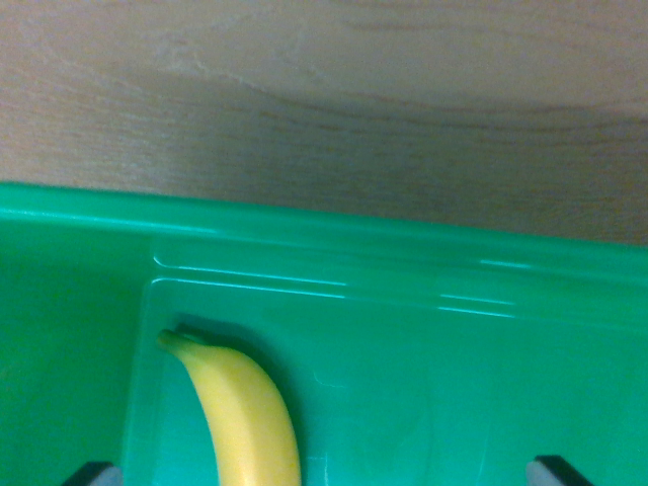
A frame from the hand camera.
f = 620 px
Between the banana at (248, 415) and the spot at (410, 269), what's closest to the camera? The spot at (410, 269) is in front.
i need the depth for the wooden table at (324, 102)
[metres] The camera is 0.323 metres from the wooden table at (324, 102).
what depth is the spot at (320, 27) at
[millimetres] 323 millimetres, roughly.
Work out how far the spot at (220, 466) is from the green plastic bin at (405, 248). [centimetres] Somewhere around 16.4 centimetres.
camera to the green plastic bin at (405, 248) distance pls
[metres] I'd say 0.190 metres.
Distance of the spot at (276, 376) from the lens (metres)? The spot at (276, 376) sits about 0.321 metres away.
